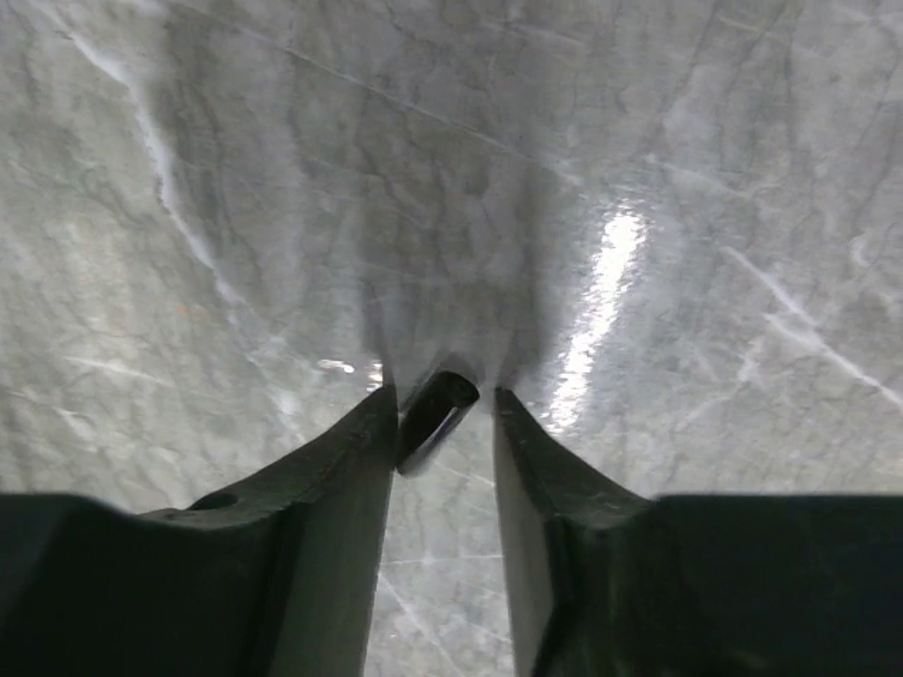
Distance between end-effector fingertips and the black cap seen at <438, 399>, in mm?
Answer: 6 mm
